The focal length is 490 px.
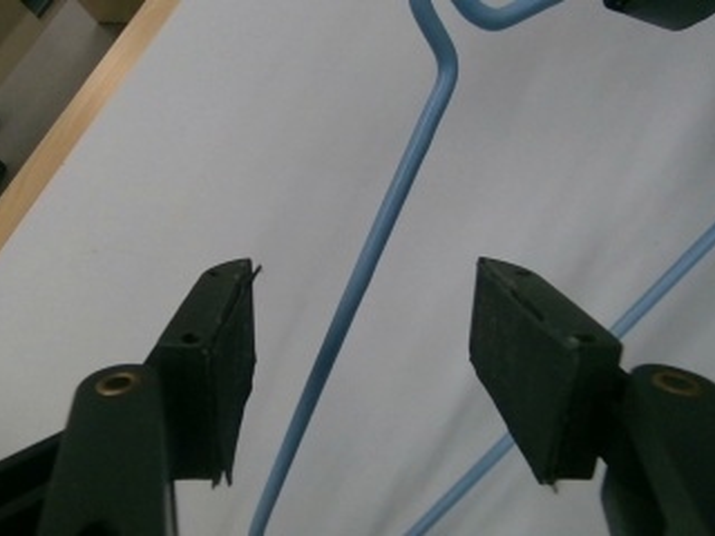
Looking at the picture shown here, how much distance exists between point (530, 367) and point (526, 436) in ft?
0.041

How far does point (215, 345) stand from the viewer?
7.5cm

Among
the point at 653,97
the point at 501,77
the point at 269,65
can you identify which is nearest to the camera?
the point at 653,97

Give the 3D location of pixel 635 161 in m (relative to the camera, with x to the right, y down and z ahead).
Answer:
(0.115, -0.044, 0.211)

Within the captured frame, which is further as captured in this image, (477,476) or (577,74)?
(577,74)

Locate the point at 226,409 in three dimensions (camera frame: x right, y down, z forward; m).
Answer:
(-0.022, 0.024, 0.080)

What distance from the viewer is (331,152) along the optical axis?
0.270 metres

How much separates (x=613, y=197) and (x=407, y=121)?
0.350ft

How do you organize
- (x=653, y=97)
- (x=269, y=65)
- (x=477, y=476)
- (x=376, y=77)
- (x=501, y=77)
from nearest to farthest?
(x=477, y=476), (x=653, y=97), (x=501, y=77), (x=376, y=77), (x=269, y=65)

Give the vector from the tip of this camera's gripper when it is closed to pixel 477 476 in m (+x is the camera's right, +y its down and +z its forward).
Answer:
(0.044, 0.068, 0.065)

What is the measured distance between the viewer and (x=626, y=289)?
0.626ft

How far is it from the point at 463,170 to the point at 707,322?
11.2 centimetres

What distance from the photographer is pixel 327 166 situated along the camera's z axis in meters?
0.267

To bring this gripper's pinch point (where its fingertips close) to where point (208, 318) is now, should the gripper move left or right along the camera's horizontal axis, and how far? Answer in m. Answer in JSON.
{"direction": "left", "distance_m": 0.024}

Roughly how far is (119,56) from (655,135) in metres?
0.440

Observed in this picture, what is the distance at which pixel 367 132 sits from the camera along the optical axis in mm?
268

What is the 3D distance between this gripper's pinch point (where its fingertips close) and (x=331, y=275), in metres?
0.123

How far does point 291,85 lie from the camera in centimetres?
30.6

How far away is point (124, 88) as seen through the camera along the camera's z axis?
1.235 ft

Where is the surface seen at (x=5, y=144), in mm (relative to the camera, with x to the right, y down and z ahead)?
(-1254, -444, 1610)

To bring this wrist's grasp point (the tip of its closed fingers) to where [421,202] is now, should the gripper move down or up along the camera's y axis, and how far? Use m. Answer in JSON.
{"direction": "up", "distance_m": 0.039}

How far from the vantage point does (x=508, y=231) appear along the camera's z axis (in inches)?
8.51

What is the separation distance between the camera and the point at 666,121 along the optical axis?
0.703 ft

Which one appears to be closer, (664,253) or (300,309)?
(664,253)

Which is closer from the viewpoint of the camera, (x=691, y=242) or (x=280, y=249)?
(x=691, y=242)

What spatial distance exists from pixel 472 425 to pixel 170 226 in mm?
206

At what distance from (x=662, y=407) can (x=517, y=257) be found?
149mm
